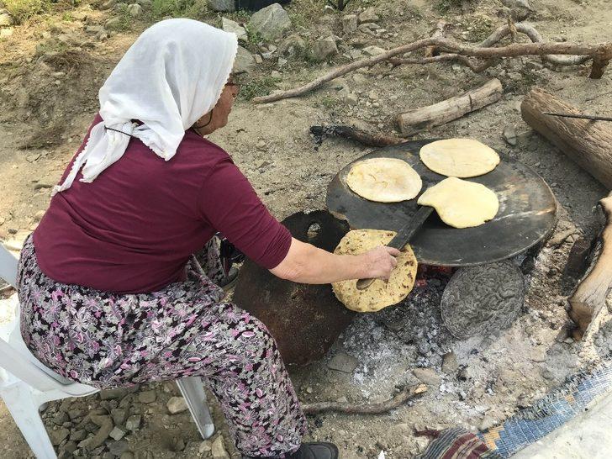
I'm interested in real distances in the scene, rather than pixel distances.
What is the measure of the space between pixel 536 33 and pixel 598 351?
3.22 metres

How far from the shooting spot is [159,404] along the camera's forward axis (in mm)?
2537

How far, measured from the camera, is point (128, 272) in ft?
5.68

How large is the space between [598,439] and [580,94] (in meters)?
3.24

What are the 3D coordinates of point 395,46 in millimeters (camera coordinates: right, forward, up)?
(961, 5203, 1963)

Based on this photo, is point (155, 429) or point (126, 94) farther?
point (155, 429)

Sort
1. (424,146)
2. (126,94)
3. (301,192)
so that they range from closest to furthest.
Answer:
(126,94)
(424,146)
(301,192)

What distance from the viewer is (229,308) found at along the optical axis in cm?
187

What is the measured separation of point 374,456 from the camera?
89.1 inches

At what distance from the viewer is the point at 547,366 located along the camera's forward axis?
250cm

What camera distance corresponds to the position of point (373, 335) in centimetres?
271

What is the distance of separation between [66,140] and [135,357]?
358 centimetres

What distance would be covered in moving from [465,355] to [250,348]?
53.4 inches

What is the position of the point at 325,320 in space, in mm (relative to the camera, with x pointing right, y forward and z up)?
(102, 2514, -473)

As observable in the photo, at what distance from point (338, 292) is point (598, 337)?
1.42 meters

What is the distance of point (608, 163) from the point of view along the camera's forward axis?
322 centimetres

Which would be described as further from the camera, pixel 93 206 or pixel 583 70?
pixel 583 70

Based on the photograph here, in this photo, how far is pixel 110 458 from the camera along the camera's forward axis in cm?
231

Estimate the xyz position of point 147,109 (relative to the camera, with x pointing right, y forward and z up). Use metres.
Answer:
(-0.53, 1.61, 0.40)

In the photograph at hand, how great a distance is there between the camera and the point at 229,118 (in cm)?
466

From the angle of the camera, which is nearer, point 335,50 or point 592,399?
point 592,399

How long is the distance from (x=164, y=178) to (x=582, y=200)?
3011mm

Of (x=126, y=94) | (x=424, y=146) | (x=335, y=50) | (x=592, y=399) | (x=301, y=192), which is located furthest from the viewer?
(x=335, y=50)
